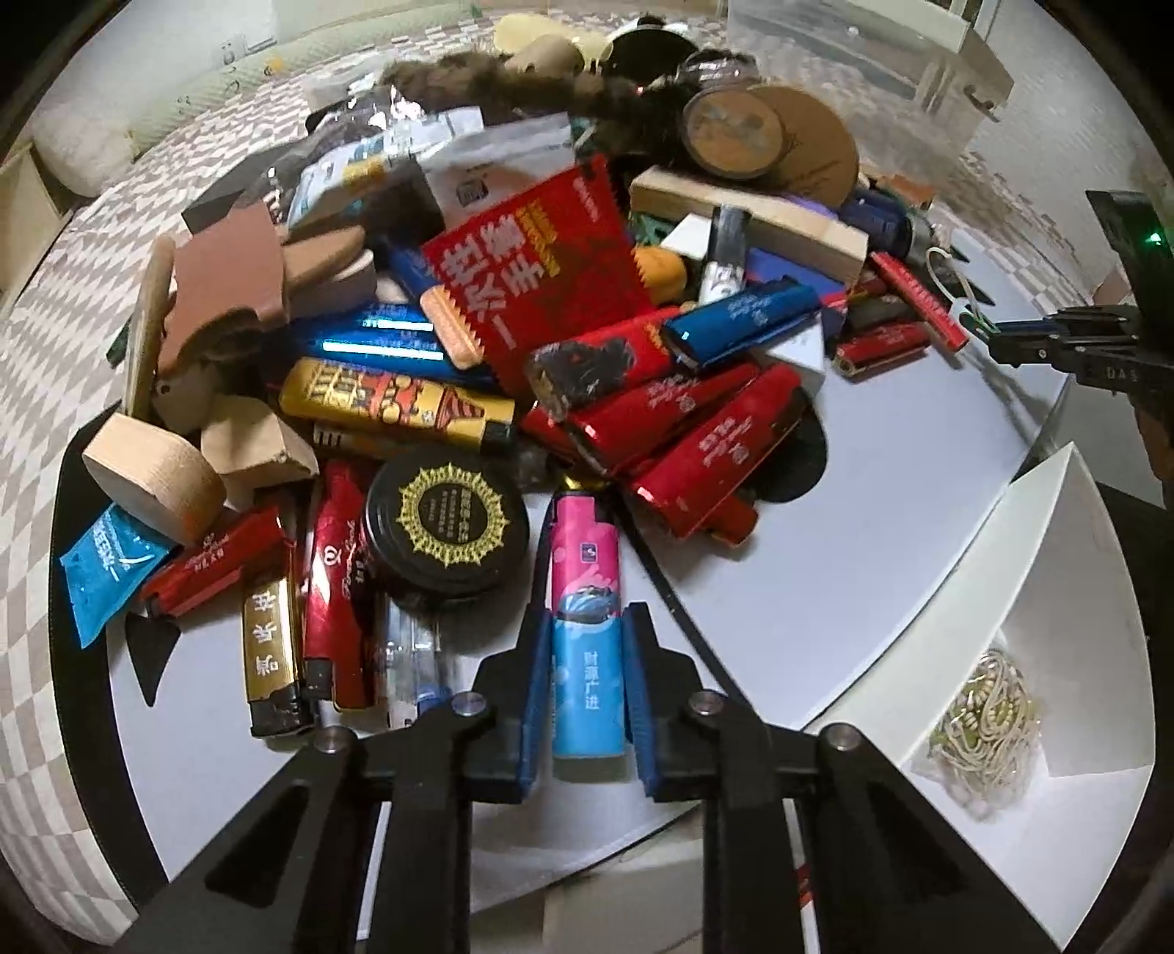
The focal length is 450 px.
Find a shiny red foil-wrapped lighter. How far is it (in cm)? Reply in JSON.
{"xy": [687, 485], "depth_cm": 12.2}
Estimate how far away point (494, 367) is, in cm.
12.9
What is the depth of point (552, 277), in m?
0.122
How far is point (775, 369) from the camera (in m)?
0.143
